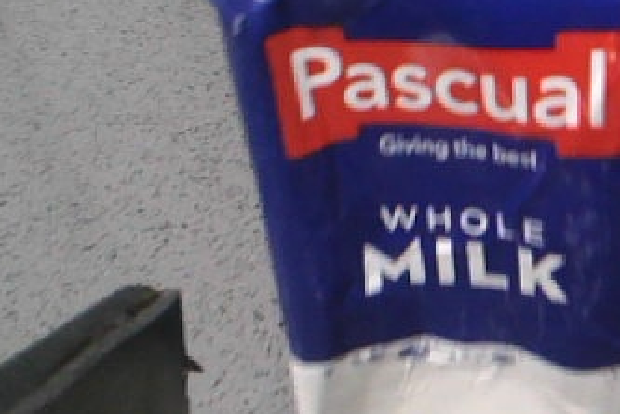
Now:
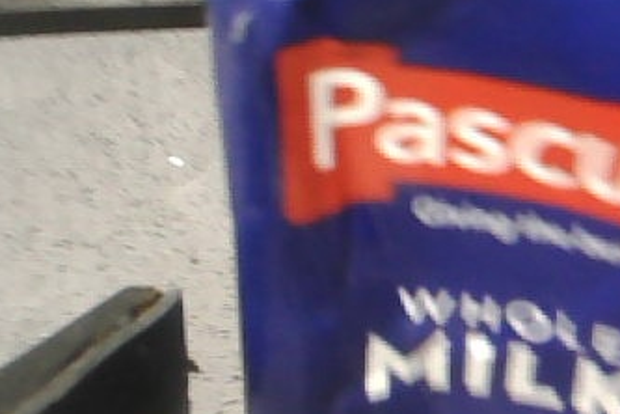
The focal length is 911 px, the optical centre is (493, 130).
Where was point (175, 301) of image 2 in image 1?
on the gripper
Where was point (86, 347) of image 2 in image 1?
on the gripper
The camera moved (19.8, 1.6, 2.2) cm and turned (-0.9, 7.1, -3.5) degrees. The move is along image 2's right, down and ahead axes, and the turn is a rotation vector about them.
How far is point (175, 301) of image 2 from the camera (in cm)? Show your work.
In image 1: it moves with the camera, so can't triangulate
Estimated depth ≈ 9.6 cm
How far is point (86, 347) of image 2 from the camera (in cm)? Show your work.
In image 1: it moves with the camera, so can't triangulate
Estimated depth ≈ 8.2 cm
